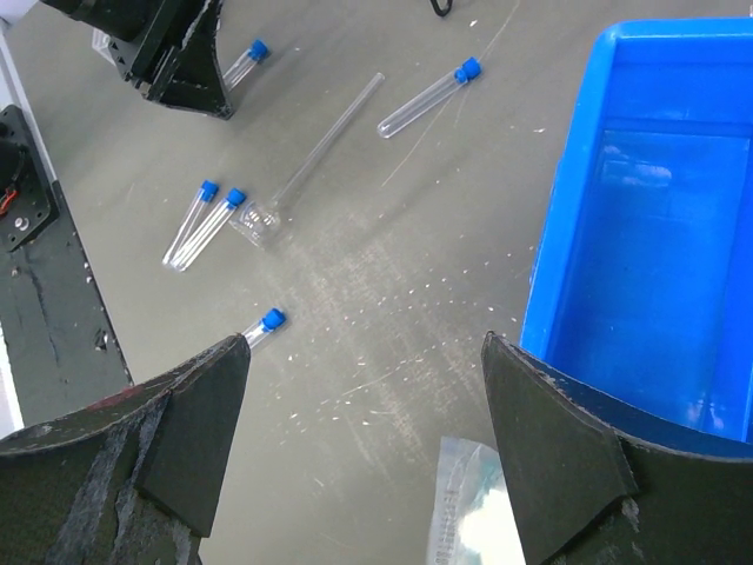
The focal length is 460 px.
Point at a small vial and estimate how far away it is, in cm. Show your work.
Pixel: (451, 82)
Endpoints: (379, 134), (479, 63)
Size in pixels = sqrt((479 - 379)^2 + (134 - 63)^2) = 123 px
Actual size: about 8.9 cm
Distance from the camera = focal length * actual size / size in pixels = 460 * 8.9 / 123 = 33.3 cm
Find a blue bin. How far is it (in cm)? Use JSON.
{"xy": [641, 300], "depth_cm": 26.4}
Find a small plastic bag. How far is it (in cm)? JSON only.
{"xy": [474, 532], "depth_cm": 25.3}
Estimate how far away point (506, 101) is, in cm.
33.1
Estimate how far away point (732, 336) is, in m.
0.224
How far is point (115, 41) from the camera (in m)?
0.346
